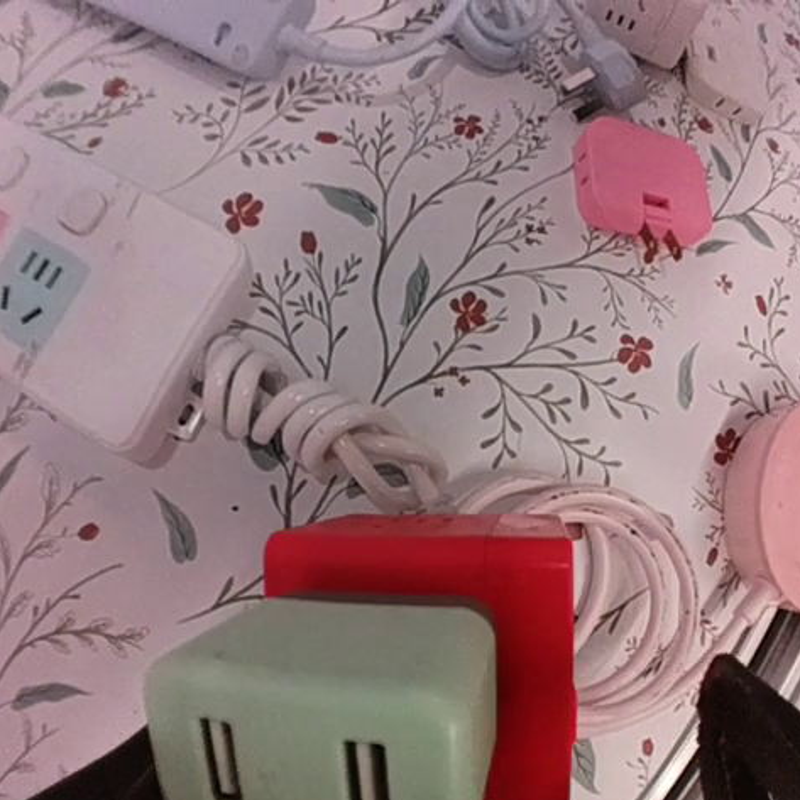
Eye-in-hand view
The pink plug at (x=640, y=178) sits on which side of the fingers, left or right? Right.
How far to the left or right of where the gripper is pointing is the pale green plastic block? Left by 18 millimeters.
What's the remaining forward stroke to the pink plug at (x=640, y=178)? 196 millimeters.
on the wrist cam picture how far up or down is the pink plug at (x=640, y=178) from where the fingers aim Up by 76 millimeters.
